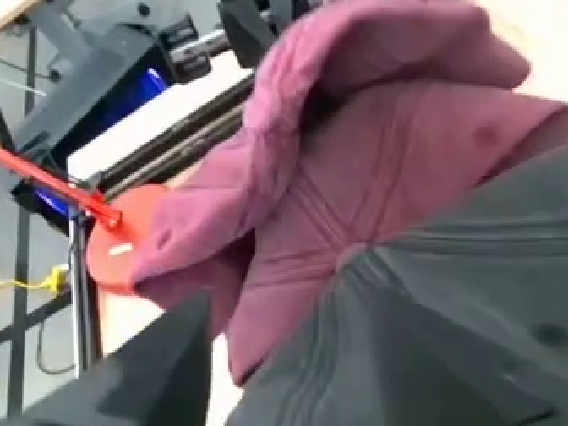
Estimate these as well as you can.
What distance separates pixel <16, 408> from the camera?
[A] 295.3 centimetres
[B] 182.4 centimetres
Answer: B
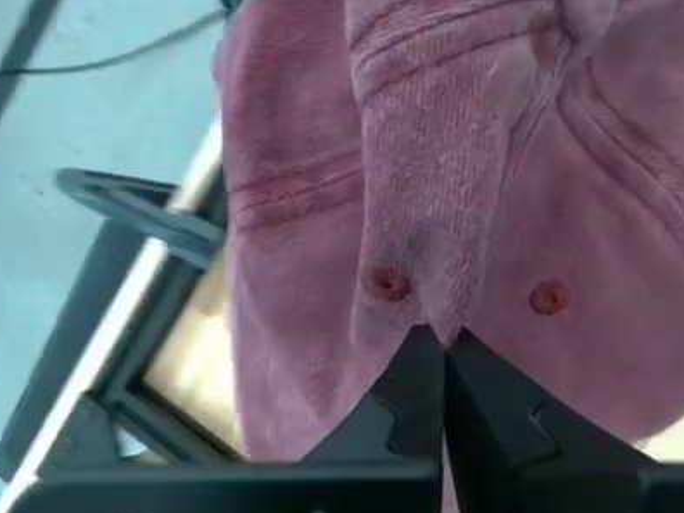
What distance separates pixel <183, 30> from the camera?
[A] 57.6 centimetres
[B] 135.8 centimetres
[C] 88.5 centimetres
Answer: B
